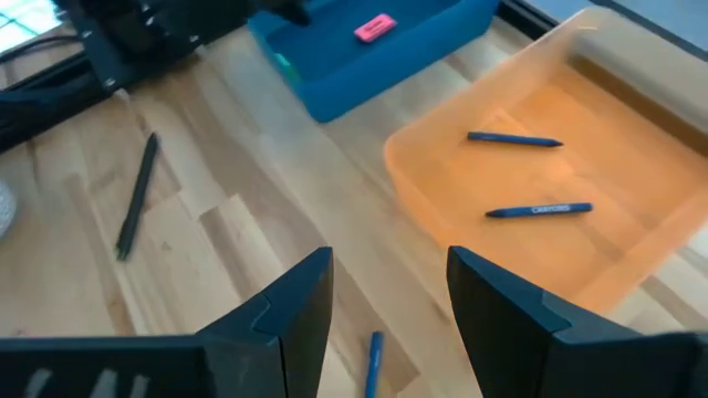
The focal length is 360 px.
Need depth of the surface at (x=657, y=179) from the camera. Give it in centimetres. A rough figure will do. 32 cm.
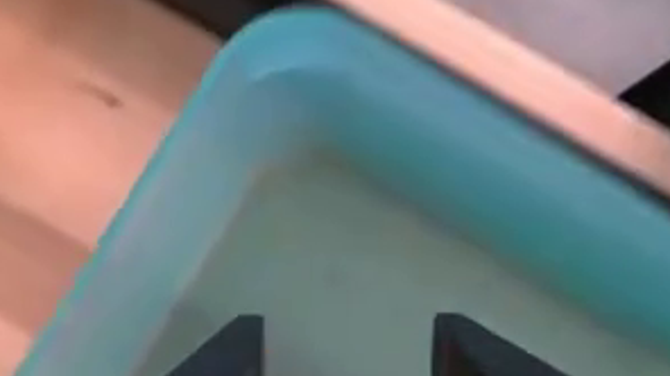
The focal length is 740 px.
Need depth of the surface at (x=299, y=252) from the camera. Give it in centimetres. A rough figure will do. 20 cm.
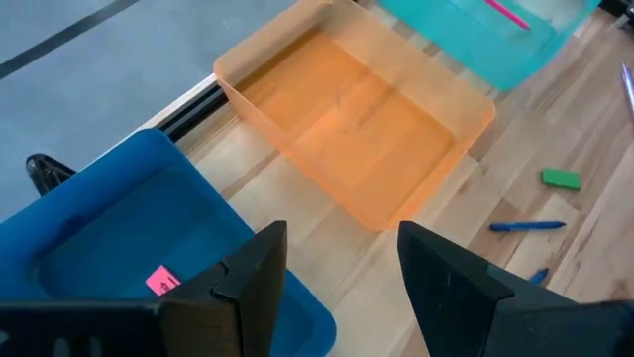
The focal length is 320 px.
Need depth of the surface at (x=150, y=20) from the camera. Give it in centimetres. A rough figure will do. 157 cm.
